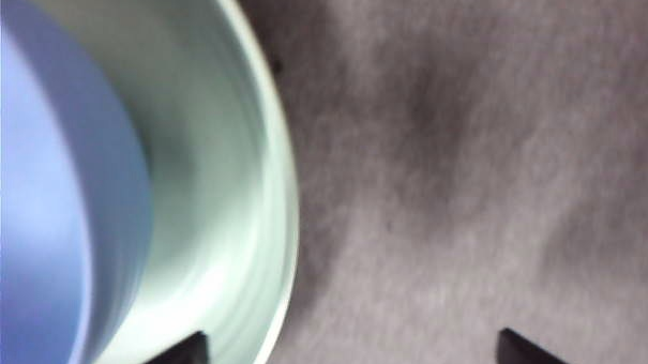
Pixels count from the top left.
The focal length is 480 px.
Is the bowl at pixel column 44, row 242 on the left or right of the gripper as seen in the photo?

Left.

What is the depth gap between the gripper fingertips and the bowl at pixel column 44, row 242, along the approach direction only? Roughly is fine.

6 centimetres.

